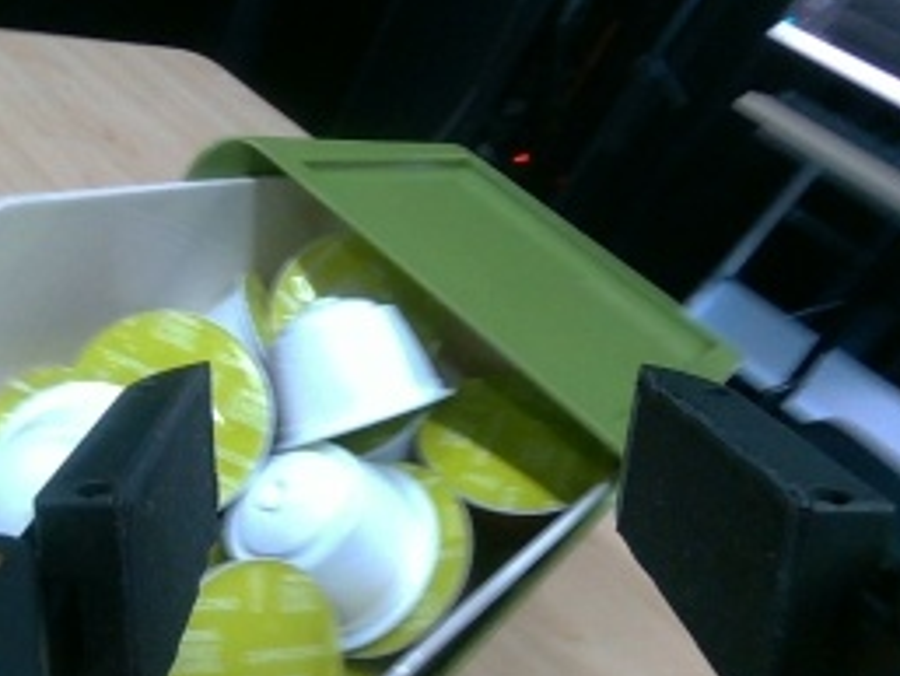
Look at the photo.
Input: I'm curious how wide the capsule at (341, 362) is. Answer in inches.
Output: About 1.5 inches, judging by the image.
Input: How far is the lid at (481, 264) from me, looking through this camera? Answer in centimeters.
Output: I'd say 22.9 centimeters.
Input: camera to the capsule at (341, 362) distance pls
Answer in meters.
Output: 0.192 meters from the camera.
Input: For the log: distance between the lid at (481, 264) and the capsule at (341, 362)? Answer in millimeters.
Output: Around 64 millimeters.
